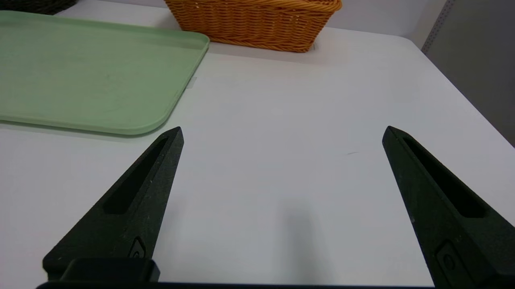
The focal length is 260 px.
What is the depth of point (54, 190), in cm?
20.7
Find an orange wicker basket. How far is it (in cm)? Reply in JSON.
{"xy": [272, 24], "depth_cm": 41.4}
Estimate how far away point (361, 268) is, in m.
0.183
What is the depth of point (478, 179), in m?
0.260
